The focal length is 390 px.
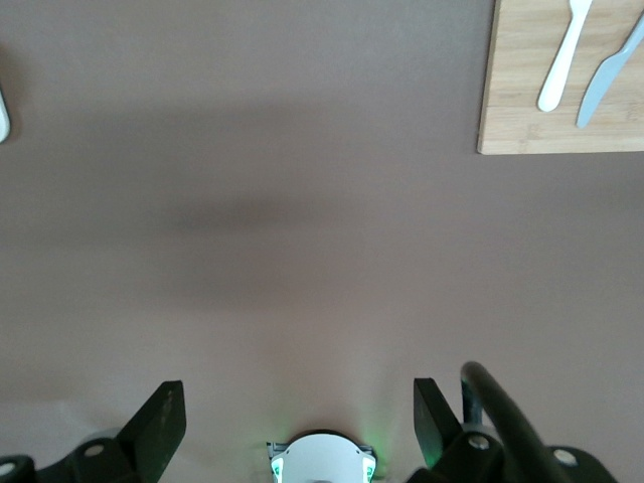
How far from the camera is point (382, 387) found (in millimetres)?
633

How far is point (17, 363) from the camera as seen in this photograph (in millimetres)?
621

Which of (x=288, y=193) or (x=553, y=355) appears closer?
(x=288, y=193)

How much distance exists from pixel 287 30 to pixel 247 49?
4.9cm

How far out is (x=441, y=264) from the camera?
1.764 ft

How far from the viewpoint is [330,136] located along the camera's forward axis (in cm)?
46.8

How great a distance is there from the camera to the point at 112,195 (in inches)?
19.78

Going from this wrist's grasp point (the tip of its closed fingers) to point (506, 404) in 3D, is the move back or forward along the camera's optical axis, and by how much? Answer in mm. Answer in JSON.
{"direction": "back", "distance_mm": 58}

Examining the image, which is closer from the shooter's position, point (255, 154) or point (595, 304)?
point (255, 154)

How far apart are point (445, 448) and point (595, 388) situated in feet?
2.241

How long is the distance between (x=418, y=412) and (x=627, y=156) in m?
0.504

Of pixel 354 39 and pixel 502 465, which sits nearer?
pixel 502 465

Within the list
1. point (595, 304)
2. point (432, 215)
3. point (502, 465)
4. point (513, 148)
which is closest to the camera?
point (502, 465)

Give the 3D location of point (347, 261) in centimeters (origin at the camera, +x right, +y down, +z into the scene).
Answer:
(3.2, 2.5, 53.8)

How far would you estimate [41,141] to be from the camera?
18.65 inches

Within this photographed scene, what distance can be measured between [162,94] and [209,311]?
302 mm

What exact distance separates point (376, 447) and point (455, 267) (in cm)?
37.6

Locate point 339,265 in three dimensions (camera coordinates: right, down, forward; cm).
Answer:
(2.1, 3.0, 54.0)

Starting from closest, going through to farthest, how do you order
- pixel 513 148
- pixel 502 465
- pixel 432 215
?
pixel 502 465
pixel 513 148
pixel 432 215

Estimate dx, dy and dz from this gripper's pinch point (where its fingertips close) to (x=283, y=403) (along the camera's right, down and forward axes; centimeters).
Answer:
(-5.8, 20.8, 48.6)

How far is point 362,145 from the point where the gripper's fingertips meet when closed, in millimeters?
361

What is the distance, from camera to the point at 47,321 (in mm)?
586

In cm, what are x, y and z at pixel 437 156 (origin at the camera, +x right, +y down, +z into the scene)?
(13.8, -10.6, 47.7)

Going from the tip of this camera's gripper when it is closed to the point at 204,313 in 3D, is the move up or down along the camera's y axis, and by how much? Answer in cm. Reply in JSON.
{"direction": "down", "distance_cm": 4.4}

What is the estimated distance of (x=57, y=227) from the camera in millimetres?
522

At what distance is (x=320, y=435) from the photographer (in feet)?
2.209

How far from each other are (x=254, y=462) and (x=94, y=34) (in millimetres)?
708
